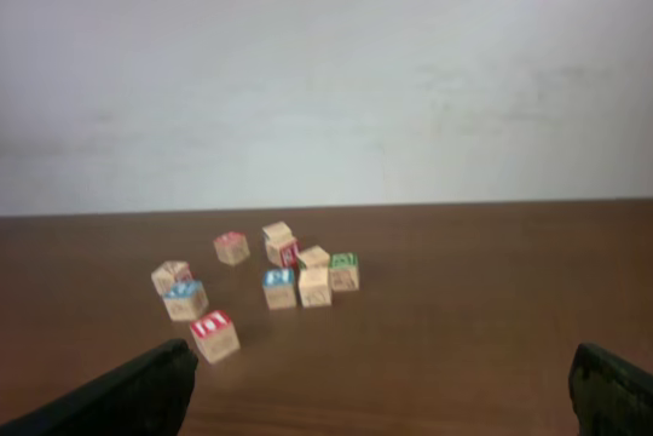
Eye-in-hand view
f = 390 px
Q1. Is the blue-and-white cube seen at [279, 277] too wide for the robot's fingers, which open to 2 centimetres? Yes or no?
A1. Yes.

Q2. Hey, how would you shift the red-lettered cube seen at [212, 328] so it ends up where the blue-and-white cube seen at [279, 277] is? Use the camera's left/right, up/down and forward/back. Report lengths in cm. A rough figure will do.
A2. 5 centimetres to the right / 4 centimetres up / 7 centimetres forward.

